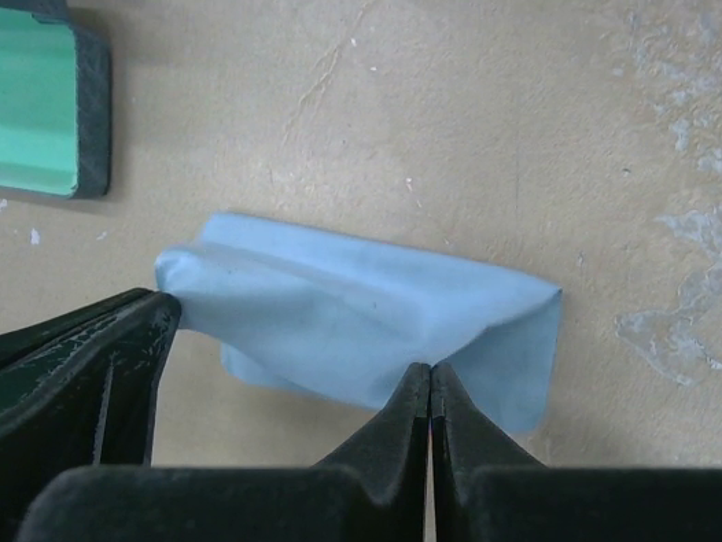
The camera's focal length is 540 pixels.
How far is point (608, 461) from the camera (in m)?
0.196
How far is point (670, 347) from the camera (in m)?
0.184
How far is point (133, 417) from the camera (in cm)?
16.2
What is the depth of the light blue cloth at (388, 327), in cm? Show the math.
Real span ≈ 13.8 cm
Edges: (158, 281), (553, 360)
Span in the image = √((553 − 158)² + (360 − 281)²) = 403 px
Distance from the camera = focal length × real span ÷ span in the image = 540 × 13.8 ÷ 403 = 18.5 cm
